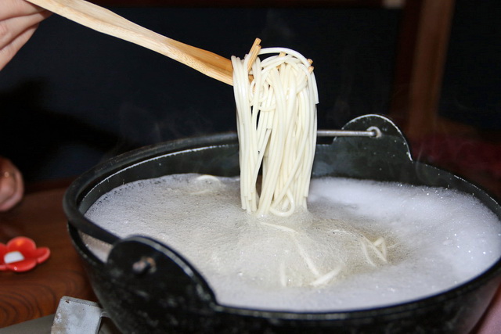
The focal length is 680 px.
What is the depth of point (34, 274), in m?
0.569
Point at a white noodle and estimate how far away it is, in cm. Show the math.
Position in the image: (275, 131)
Endpoints: (274, 48), (277, 215)
Size in the image = √((277 - 274)² + (215 - 48)²) = 167 px
Real size ≈ 12.7 cm
Distance = focal length · real size / size in the image = 680 · 12.7 / 167 = 51.7 cm
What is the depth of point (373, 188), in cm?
58.3
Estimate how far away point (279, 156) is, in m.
0.513
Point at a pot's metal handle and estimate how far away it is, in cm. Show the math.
Position in the image: (157, 274)
Endpoints: (110, 250), (214, 301)
Size in the image = √((214 - 110)² + (301 - 250)²) = 116 px
Real size ≈ 6.1 cm
Distance = focal length · real size / size in the image = 680 · 6.1 / 116 = 35.8 cm
